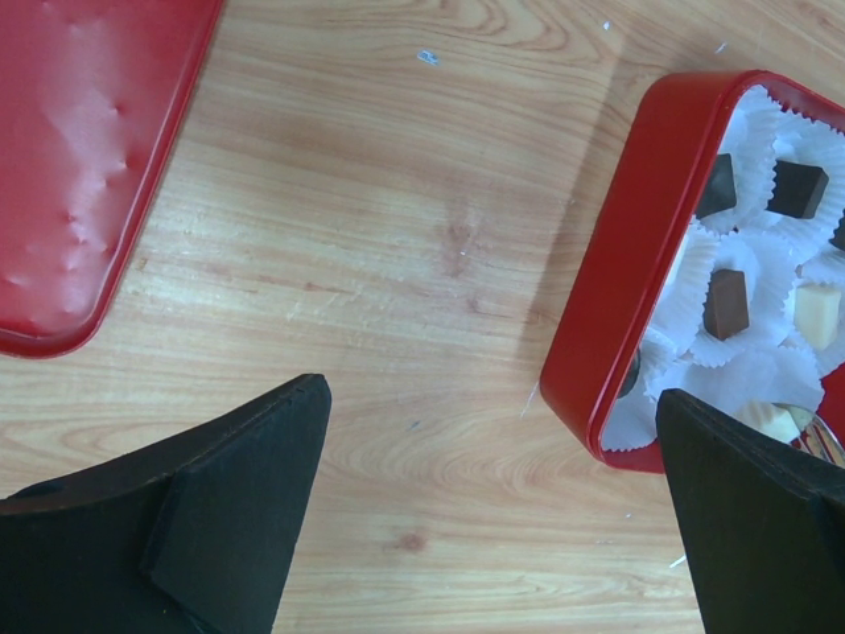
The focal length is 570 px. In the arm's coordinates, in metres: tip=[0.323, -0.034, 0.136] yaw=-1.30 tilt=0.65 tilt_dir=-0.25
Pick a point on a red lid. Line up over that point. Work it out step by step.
Red lid: at (61, 78)
Spot straight below the gripper: (397, 280)
Offset right in the image ≈ -0.114 m
Offset up in the image ≈ 0.082 m
Image right, in the arm's axes = (cos(yaw), sin(yaw)) = (cos(-1.30), sin(-1.30)) = (0.267, -0.964)
Image up, in the arm's axes = (-sin(yaw), cos(yaw)) = (0.964, 0.267)
Move = offset right × image right + offset up × image up = -0.114 × (0.267, -0.964) + 0.082 × (0.964, 0.267) = (0.049, 0.132) m
New position = tip + move = (0.323, -0.034) + (0.049, 0.132) = (0.372, 0.098) m
Length of the move = √(0.049² + 0.132²) = 0.141 m
Already lined up (within 0.02 m)? 0.141 ≥ 0.02, so no
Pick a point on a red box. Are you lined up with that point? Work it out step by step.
Red box: at (691, 99)
Spot straight below the gripper: (397, 280)
Offset right in the image ≈ 0.119 m
Offset up in the image ≈ 0.080 m
Image right, in the arm's axes = (cos(yaw), sin(yaw)) = (cos(-1.30), sin(-1.30)) = (0.267, -0.964)
Image up, in the arm's axes = (-sin(yaw), cos(yaw)) = (0.964, 0.267)
Move = offset right × image right + offset up × image up = 0.119 × (0.267, -0.964) + 0.080 × (0.964, 0.267) = (0.109, -0.093) m
New position = tip + move = (0.323, -0.034) + (0.109, -0.093) = (0.432, -0.127) m
Length of the move = √(0.109² + (-0.093)²) = 0.143 m
Lined up (within 0.02 m)? 0.143 ≥ 0.02, so no
